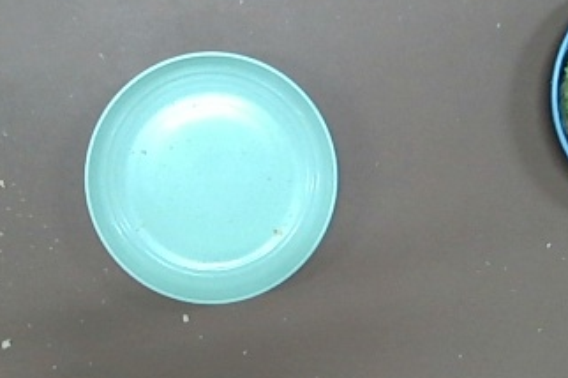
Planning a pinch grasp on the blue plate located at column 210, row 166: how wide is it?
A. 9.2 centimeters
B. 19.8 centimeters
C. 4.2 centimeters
B
